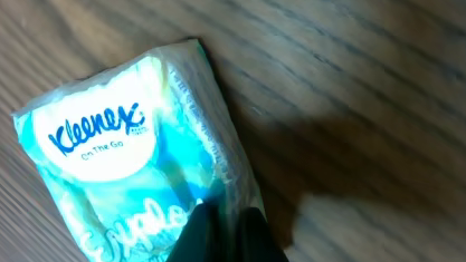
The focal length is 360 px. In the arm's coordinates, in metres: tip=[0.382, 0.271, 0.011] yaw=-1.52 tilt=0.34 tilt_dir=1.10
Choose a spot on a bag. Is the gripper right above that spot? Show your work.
Bag: pixel (127, 137)
Where the gripper would land: (237, 225)
Error right in the picture ≈ -0.028 m
Error up in the picture ≈ 0.023 m
Picture right, in the arm's axes = (cos(yaw), sin(yaw)) = (cos(-1.52), sin(-1.52)) = (0.051, -0.999)
Picture up, in the arm's axes = (-sin(yaw), cos(yaw)) = (0.999, 0.051)
Move = error right * picture right + error up * picture up = -0.028 * (0.051, -0.999) + 0.023 * (0.999, 0.051) = (0.022, 0.029) m
Target = tip + move = (0.382, 0.271) + (0.022, 0.029) = (0.404, 0.300) m
Distance to move = sqrt(0.022^2 + 0.029^2) = 0.036 m
Lined up (within 0.02 m)? 0.036 >= 0.02, so no
